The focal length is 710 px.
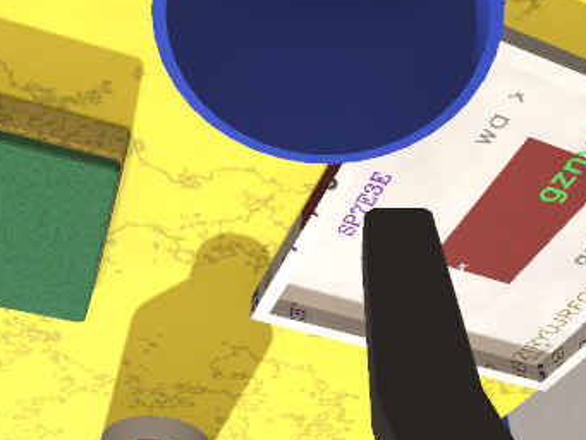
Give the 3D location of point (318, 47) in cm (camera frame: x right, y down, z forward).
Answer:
(0.8, -5.3, 21.4)

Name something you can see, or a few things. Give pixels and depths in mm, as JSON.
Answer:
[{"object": "sponge", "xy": [21, 203], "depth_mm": 277}, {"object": "tray", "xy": [538, 210], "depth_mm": 304}]

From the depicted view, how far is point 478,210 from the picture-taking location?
0.305 metres

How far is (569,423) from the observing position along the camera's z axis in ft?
2.411

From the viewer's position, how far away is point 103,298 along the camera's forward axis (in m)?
0.359

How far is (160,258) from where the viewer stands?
0.337m

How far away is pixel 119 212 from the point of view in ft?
1.034

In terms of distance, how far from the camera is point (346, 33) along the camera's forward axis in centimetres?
21.8

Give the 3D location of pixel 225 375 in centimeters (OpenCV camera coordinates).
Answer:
(-3.7, 8.7, 40.8)

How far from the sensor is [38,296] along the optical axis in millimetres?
318

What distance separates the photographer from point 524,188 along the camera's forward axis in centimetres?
29.4
